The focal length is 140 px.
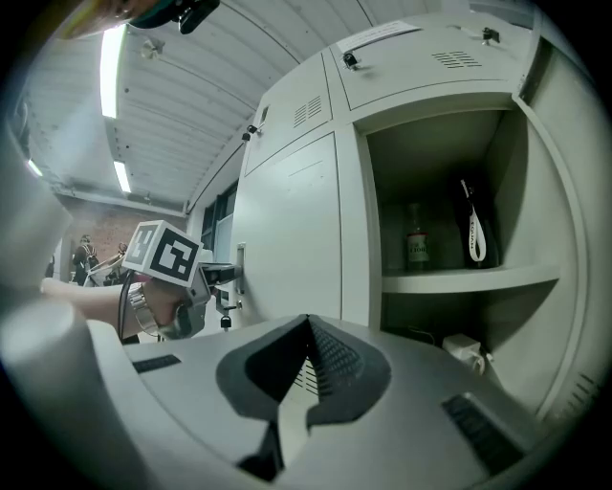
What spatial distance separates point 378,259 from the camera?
14.6 cm

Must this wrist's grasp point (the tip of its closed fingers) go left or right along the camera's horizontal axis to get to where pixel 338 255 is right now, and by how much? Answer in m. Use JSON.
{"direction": "right", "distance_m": 0.039}

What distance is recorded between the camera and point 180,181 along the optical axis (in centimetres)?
243.1

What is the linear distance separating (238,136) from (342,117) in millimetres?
2182

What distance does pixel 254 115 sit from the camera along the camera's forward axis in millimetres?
1338

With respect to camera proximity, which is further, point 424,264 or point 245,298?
point 424,264

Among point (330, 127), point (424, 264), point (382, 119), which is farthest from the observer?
point (424, 264)

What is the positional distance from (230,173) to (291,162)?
2.56 m

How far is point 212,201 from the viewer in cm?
305.8

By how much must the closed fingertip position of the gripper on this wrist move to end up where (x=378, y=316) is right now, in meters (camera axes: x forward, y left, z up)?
(0.033, -0.082, -0.024)

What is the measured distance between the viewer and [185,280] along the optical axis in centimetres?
15.2

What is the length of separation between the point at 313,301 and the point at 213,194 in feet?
11.73

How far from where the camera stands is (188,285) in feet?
0.51

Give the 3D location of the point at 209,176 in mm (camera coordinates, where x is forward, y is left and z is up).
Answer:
(2259, 1865, 1305)

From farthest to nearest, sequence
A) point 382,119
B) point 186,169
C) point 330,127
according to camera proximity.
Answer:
1. point 186,169
2. point 330,127
3. point 382,119

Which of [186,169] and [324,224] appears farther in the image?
[186,169]

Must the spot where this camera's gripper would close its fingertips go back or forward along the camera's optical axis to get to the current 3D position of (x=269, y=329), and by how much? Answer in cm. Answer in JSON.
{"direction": "back", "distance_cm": 2.4}

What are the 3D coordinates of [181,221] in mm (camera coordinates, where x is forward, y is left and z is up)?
(3343, 3684, 699)

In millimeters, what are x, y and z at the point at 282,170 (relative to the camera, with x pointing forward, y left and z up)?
(239, 47, 134)

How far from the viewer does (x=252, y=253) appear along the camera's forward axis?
10.40 inches

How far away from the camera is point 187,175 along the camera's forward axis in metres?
2.31

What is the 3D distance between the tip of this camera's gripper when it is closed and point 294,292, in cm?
8.6

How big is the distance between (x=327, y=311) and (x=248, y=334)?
10.4cm

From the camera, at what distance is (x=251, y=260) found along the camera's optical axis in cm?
26.6

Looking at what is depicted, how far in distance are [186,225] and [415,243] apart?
4.93m

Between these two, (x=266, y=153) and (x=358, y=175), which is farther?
(x=266, y=153)

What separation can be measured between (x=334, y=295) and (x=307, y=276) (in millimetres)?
43
